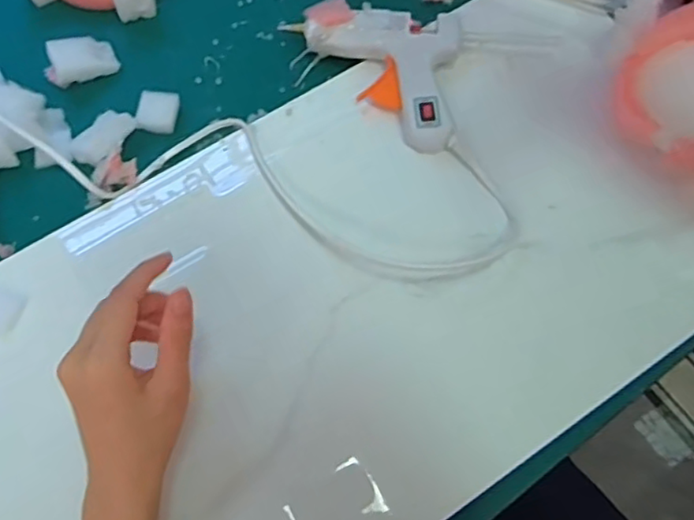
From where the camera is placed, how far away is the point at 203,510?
0.377 m

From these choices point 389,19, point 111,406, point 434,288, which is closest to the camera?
point 111,406

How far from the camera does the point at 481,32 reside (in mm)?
507

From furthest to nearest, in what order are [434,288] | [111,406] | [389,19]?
[389,19]
[434,288]
[111,406]

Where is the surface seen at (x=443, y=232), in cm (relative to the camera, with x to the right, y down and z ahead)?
(6.7, -1.9, 44.9)

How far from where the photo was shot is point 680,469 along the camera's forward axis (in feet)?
3.784

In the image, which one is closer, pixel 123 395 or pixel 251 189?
pixel 123 395

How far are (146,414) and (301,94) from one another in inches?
10.81

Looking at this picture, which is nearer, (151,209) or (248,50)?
(151,209)

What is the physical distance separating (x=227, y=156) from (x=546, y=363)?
0.863 feet

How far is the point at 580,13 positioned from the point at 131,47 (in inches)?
14.30

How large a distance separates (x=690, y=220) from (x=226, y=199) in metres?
0.322

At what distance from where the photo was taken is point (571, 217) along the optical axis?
45.4cm

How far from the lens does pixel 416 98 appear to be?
46.0 cm

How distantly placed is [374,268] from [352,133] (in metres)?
0.106

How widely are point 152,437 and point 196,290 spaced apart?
13.1 cm

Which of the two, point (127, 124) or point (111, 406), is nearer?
point (111, 406)

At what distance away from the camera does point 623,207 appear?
453mm

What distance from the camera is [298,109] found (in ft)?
1.558

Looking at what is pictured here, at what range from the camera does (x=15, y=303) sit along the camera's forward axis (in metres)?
0.411

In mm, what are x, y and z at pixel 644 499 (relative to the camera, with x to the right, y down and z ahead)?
(513, 415, 1148)

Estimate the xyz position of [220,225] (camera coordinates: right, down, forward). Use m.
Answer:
(-0.091, -0.025, 0.445)

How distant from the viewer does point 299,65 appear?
1.634ft
